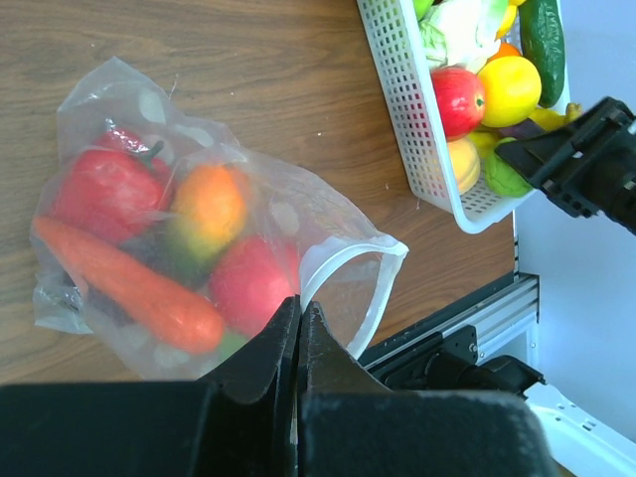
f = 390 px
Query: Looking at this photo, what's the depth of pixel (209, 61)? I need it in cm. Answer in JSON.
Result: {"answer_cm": 35.8}
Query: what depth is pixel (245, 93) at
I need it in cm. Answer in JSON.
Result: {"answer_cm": 38.1}
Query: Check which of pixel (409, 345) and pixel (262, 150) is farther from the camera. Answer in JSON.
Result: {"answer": "pixel (409, 345)"}
